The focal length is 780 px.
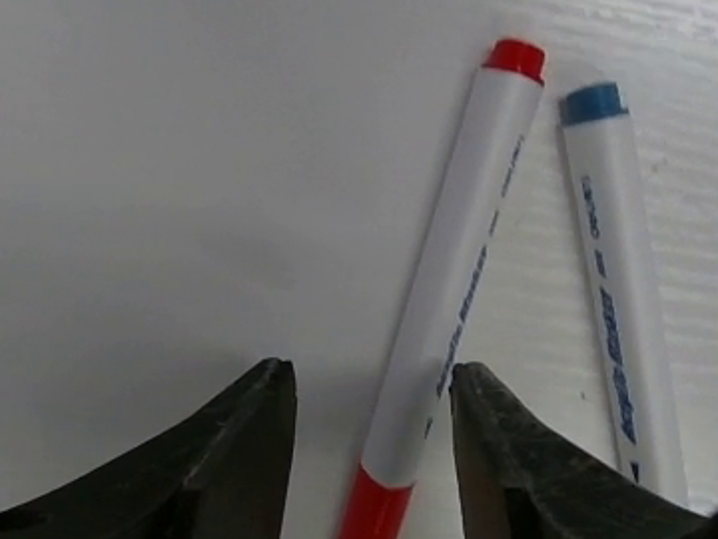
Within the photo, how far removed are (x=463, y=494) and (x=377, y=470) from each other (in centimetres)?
4.3

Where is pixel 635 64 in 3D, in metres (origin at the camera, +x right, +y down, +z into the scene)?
(0.056, -0.041, 0.156)

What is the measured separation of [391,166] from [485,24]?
3.4 cm

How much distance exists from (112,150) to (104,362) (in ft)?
0.149

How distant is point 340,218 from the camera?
0.164 metres

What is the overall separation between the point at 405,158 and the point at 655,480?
8.6 cm

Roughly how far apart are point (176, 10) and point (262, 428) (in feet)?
0.293

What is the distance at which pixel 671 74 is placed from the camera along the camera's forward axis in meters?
0.156

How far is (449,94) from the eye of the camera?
0.159m

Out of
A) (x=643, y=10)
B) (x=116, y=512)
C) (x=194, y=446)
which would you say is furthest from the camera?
(x=643, y=10)

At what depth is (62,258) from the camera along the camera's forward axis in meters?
0.169

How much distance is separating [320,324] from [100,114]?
0.063 metres

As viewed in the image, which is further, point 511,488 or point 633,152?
point 633,152

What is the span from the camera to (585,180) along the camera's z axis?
0.515 feet

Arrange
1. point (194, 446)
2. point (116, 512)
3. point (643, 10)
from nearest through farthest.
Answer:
point (116, 512), point (194, 446), point (643, 10)

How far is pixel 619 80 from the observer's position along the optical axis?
0.157 m

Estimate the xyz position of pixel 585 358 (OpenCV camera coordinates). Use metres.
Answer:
(0.049, 0.019, 0.164)

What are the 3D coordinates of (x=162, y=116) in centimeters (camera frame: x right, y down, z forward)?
(-4.0, -3.1, 16.4)

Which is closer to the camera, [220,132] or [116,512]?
[116,512]

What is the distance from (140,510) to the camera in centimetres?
7.8

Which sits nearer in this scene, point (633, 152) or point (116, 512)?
point (116, 512)

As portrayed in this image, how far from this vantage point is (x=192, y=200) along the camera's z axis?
16.6 centimetres

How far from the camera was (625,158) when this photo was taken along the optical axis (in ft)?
0.506
